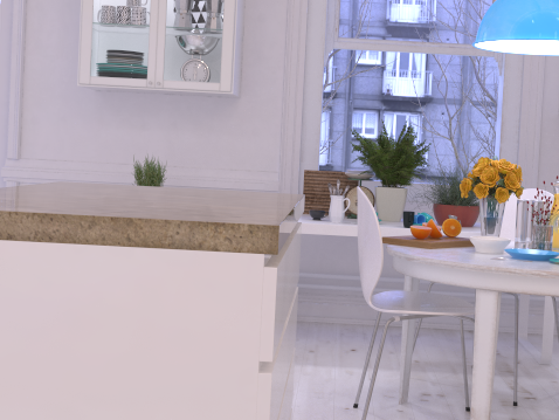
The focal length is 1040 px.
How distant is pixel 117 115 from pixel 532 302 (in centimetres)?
258

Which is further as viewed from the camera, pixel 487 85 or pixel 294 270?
pixel 487 85

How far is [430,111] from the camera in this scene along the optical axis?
358 inches

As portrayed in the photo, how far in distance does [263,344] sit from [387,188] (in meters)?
3.69

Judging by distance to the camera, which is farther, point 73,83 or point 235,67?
point 73,83

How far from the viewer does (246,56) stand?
5840 mm

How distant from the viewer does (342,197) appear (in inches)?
196

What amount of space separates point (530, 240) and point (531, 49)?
894 mm

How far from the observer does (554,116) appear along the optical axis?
18.9ft

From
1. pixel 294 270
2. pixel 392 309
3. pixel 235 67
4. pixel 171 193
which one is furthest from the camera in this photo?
pixel 235 67

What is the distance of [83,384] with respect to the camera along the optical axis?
5.34 feet

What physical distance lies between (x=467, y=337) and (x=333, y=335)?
73cm

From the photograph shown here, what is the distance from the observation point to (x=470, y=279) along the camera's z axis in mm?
3277

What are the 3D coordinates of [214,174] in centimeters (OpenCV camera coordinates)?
(-36, -20, 588)

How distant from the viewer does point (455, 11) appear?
19.4 feet

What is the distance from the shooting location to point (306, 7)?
5.81 metres

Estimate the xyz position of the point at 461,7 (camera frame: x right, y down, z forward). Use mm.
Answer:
(1046, -1163, 5898)

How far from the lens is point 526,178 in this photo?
578 cm

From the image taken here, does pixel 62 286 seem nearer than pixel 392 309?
Yes

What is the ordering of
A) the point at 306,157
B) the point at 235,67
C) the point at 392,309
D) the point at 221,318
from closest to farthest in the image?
the point at 221,318
the point at 392,309
the point at 235,67
the point at 306,157

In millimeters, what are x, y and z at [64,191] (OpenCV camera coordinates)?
(-470, -41, 2302)

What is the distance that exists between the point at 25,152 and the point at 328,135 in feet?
12.3

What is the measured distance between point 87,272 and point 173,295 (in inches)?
5.4
